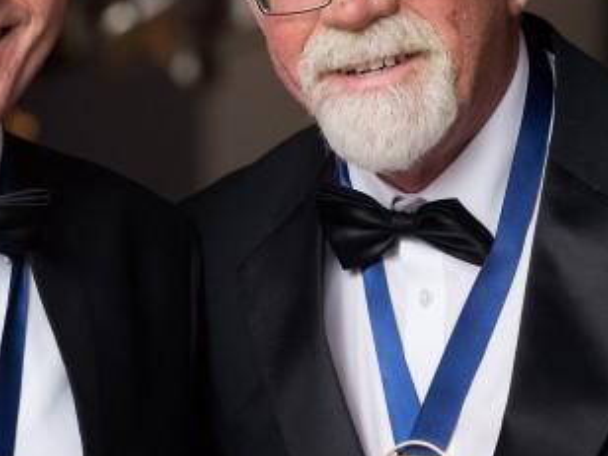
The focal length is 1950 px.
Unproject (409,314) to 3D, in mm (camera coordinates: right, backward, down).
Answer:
(126, -2361, 104)

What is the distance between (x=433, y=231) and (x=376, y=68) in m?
0.21

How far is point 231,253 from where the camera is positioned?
2558 millimetres

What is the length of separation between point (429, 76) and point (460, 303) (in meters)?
0.27

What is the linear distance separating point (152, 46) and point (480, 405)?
18.0 feet

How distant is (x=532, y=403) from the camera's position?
2.24m

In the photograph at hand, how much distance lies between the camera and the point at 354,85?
2334mm

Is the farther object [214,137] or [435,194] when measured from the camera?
[214,137]

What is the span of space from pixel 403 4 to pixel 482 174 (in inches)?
9.8

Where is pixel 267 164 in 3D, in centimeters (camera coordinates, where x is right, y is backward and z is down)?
(-5, -267, -9)

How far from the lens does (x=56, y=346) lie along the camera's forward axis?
230 centimetres

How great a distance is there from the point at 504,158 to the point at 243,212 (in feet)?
1.20

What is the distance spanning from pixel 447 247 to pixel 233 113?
7.29 m

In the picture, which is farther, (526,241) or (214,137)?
(214,137)

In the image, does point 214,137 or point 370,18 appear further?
point 214,137

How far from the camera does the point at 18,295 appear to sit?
7.51 ft

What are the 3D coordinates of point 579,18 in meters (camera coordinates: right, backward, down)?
(1.26, -9.04, -0.96)

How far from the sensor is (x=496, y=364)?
2313 millimetres

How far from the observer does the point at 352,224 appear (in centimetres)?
237

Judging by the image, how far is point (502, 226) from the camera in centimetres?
235

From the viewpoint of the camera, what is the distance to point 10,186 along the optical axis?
2428 mm
